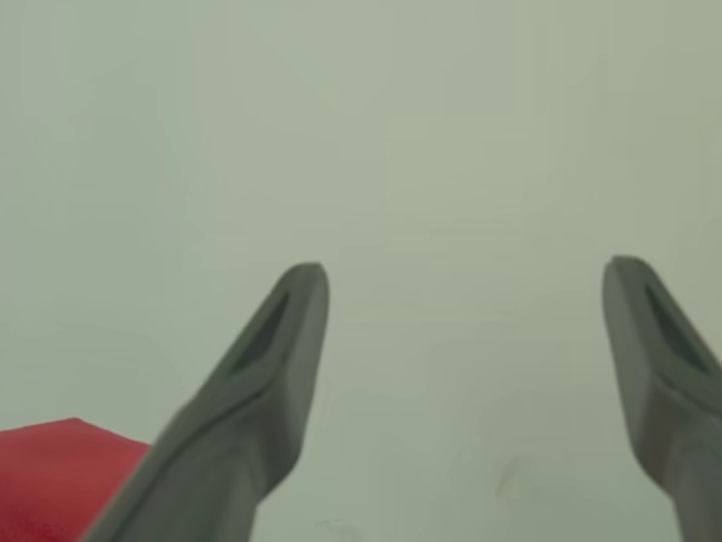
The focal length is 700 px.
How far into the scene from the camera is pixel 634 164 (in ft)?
1.298

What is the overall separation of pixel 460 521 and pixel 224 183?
334 mm

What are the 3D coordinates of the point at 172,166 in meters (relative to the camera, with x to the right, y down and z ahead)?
(-0.136, -0.076, 0.525)

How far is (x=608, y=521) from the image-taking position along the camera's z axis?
0.523m

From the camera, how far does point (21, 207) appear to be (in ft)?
1.977

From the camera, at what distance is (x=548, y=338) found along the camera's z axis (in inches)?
18.57

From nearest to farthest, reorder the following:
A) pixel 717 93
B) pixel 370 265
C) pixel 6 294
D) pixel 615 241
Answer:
pixel 717 93 → pixel 615 241 → pixel 370 265 → pixel 6 294

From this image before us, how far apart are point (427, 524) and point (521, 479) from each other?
105 millimetres

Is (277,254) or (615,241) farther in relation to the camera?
(277,254)

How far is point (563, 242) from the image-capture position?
1.427 feet

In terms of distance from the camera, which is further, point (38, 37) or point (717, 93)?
point (38, 37)

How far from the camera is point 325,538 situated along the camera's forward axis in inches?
25.70

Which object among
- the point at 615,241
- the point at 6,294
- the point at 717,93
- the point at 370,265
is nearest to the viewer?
the point at 717,93

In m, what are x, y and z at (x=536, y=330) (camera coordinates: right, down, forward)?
(0.122, 0.041, 0.472)

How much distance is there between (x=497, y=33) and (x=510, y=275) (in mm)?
157

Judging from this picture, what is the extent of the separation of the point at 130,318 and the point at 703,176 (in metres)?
0.465

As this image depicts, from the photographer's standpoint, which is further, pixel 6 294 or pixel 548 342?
pixel 6 294

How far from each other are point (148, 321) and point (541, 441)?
337 mm

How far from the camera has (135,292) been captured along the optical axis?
1.963 feet

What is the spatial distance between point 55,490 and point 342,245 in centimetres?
28.9

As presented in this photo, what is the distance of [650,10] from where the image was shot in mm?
355

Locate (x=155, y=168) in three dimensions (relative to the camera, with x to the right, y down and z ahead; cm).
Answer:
(-15.0, -7.6, 53.2)

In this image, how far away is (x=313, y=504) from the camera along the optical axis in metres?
0.638
